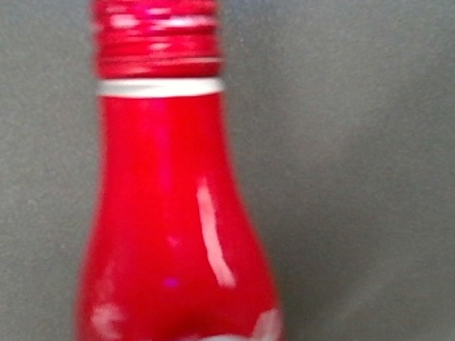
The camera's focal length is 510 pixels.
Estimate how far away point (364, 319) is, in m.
0.159
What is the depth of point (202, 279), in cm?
11.3
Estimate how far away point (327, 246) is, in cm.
15.2
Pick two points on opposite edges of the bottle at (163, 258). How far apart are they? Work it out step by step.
Real span ≈ 4.3 cm
Opposite edges: (85, 258), (265, 258)
Apparent span = 265 - 85 = 180 px
